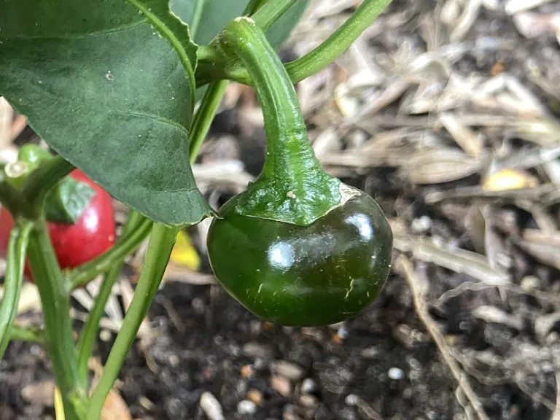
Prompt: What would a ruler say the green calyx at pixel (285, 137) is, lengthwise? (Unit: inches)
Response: about 1.2 in

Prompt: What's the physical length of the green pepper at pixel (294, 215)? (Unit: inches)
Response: about 1.8 in

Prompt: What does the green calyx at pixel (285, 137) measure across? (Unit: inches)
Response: about 0.5 in

